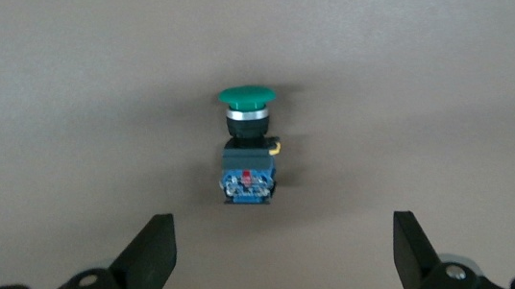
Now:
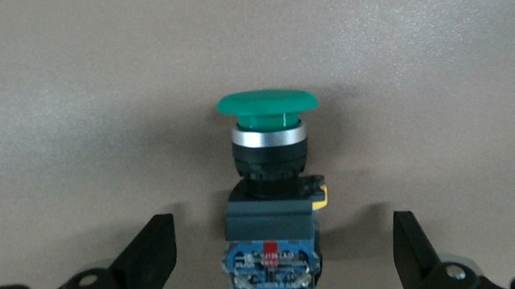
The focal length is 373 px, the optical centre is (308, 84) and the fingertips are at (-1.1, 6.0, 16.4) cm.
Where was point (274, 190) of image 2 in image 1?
[249, 143]
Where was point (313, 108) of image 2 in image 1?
[272, 98]
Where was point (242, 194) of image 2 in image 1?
[232, 145]
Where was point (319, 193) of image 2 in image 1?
[274, 146]
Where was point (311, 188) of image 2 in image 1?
[270, 143]
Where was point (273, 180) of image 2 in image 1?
[248, 137]
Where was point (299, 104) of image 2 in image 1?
[264, 96]
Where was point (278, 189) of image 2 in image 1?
[251, 142]
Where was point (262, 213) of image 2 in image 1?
[242, 155]
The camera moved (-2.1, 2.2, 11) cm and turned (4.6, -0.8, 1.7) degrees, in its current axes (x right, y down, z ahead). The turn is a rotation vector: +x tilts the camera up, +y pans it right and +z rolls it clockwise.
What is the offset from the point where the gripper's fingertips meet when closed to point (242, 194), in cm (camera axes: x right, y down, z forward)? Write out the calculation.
In image 1: (232, 145)
Lens distortion: small, but the point shifts too little to triangulate reliably
Depth by eye ≈ 14.9 cm
Right of the camera = (x - centre x) · depth / focal length = (242 - 308) · 14.9 / 373 = -2.6 cm
Down from the camera = (y - centre y) · depth / focal length = (194 - 84) · 14.9 / 373 = 4.4 cm
From the fingertips = (right, down, depth) - fingertips = (-2.6, 4.4, 14.9) - (-1.1, 6.0, 16.4) = (-1.5, -1.6, -1.5) cm
Is that point where the fingertips would close? maybe
